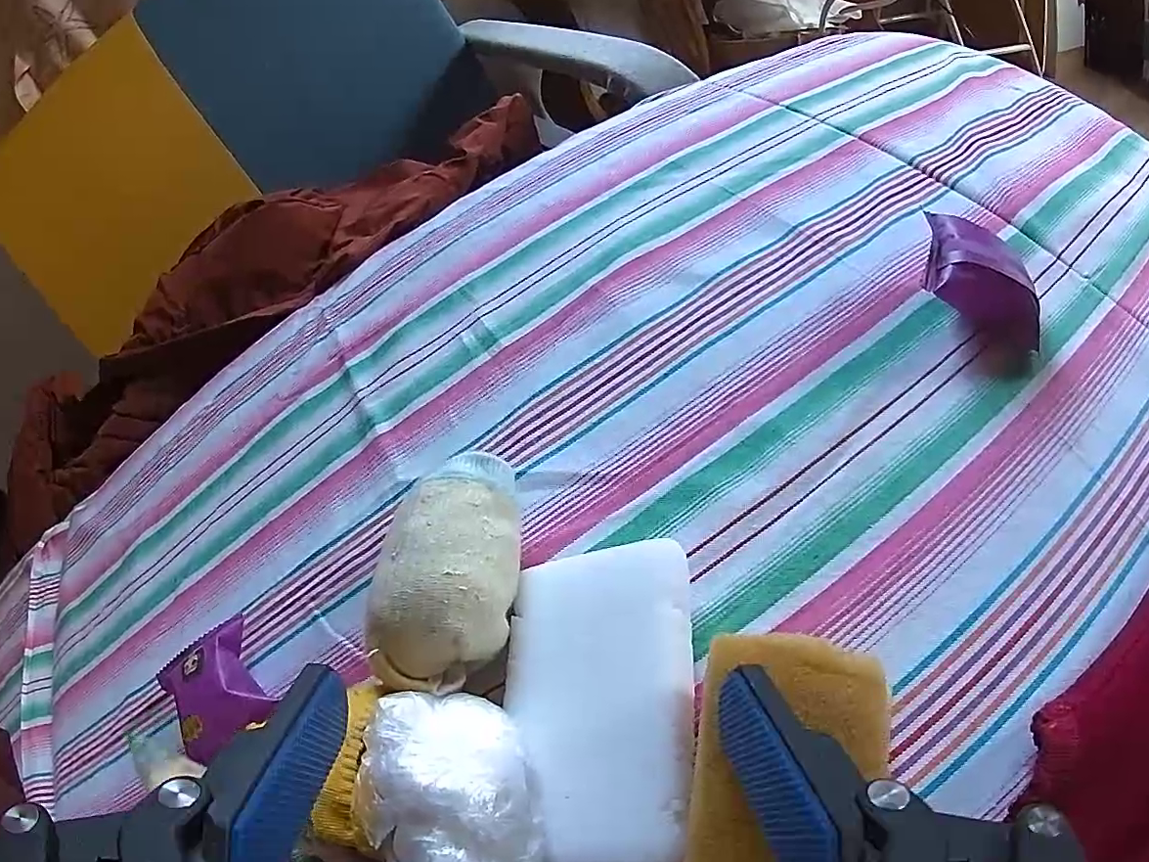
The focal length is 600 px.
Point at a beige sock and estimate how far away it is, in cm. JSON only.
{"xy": [444, 584], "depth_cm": 17.4}
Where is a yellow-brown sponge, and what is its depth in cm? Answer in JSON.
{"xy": [335, 823], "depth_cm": 15.1}
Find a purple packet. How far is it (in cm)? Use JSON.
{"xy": [215, 695], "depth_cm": 21.0}
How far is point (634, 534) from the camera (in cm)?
20.9
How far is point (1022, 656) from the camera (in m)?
0.132
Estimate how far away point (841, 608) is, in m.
0.167
